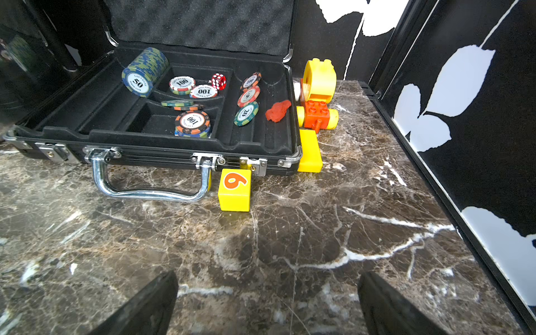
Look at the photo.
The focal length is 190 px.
[request] In the approach direction, what's the distance between the fingertips and the open black case near column 86, row 115? Tell me briefly.
[reply] 165 mm.
[request] Is the tool tip left of the open black case near column 86, row 115? Answer yes or no.
[reply] no
[request] Is moving up or moving down in the wrist cam view what aims the gripper at the open black case near column 86, row 115? Tell me briefly.
[reply] It's up.
